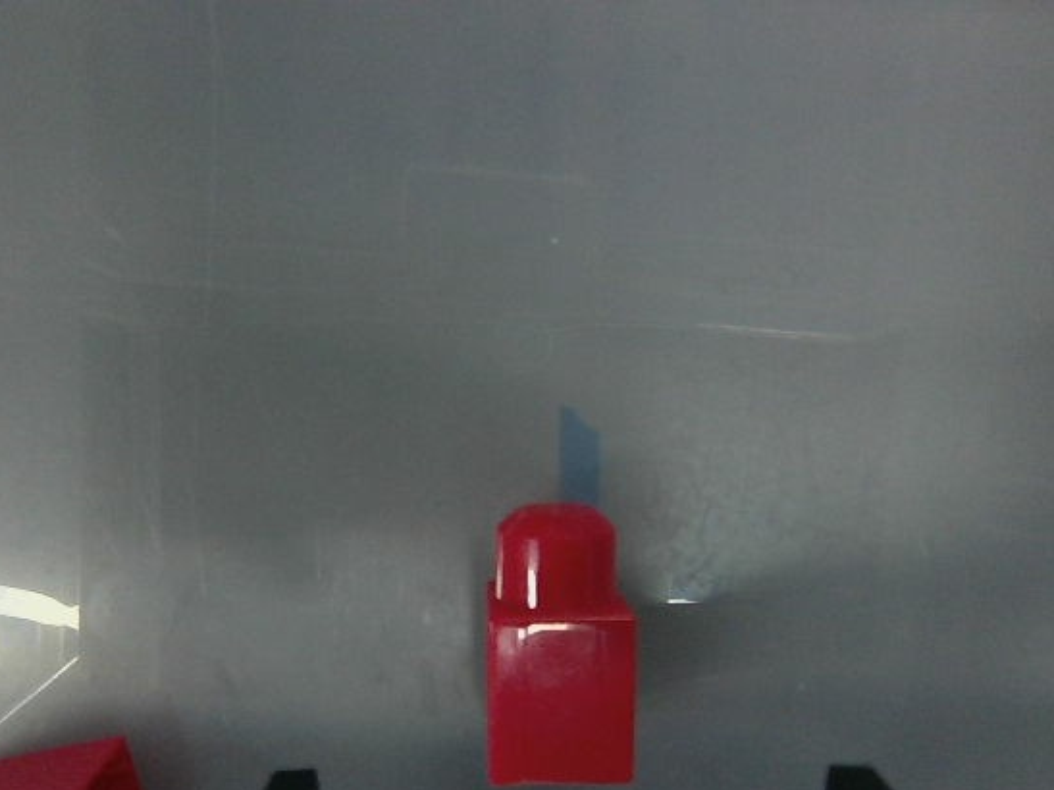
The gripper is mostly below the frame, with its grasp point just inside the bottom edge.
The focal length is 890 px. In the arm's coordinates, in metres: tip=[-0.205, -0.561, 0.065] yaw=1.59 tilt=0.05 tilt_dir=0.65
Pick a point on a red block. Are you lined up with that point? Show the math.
Red block: at (563, 665)
Spot straight below the gripper: (562, 721)
Gap right in the picture ≈ 0.000 m
Gap up in the picture ≈ 0.012 m
Picture right, in the arm's axes = (cos(yaw), sin(yaw)) = (cos(1.59), sin(1.59)) = (-0.019, 1.000)
Picture up, in the arm's axes = (-sin(yaw), cos(yaw)) = (-1.000, -0.019)
Move = gap right × picture right + gap up × picture up = 0.000 × (-0.019, 1.000) + 0.012 × (-1.000, -0.019) = (-0.012, 0.000) m
Target = tip + move = (-0.205, -0.561) + (-0.012, 0.000) = (-0.217, -0.561) m
Length of the move = √((-0.012)² + 0.000²) = 0.012 m
Lined up (within 0.02 m)? 0.012 < 0.02, so yes
